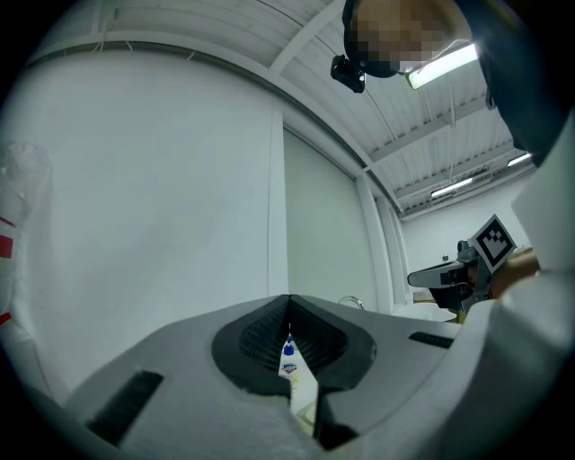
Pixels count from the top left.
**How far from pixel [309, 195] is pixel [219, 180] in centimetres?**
76.1 centimeters

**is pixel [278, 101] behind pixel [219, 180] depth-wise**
yep

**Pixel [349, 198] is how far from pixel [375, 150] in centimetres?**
101.3 centimeters

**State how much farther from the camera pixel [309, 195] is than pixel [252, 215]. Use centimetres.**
56.7 centimeters

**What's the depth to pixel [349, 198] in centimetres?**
168.3 centimeters

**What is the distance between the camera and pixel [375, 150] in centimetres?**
176.7 centimeters

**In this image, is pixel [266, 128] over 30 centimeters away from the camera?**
yep

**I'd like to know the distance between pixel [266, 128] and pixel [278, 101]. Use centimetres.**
58.6 centimeters

